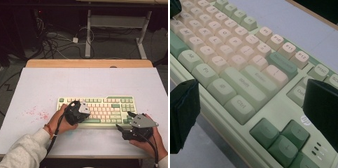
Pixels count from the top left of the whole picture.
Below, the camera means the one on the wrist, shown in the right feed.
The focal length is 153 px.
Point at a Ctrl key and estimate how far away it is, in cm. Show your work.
Position in the image: (240, 108)
Opposite edges: (230, 99), (249, 117)
Size in pixels = sqrt((249 - 230)^2 + (117 - 99)^2) = 26 px
Real size: about 2.2 cm
Depth = focal length * real size / size in pixels = 153 * 2.2 / 26 = 12.9 cm
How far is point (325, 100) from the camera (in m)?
0.079
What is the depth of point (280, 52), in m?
0.188
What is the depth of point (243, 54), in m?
0.171
